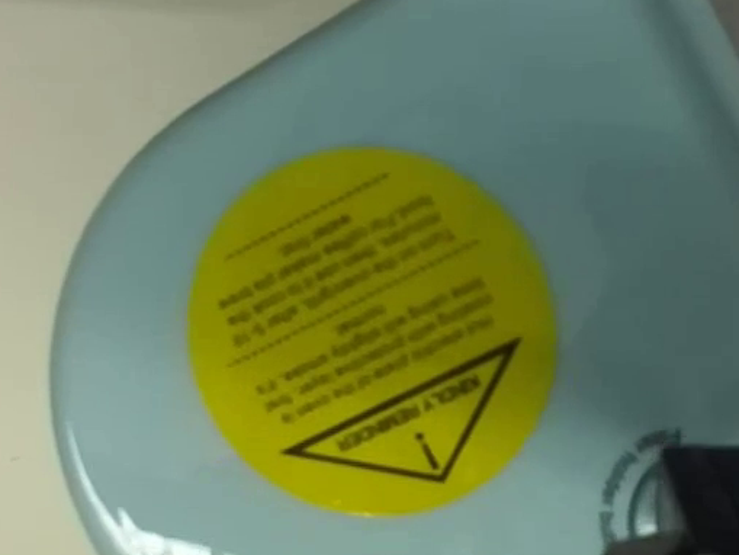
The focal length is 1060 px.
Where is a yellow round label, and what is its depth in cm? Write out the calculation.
Position in the image: (370, 329)
Endpoints: (188, 331), (555, 331)
Size in the image = 555 − 188 = 367 px
True size ≈ 6.4 cm
Distance from the camera = focal length × true size ÷ size in the image = 1060 × 6.4 ÷ 367 = 18.5 cm
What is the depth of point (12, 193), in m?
0.389
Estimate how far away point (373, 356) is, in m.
0.182
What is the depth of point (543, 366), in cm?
18.0
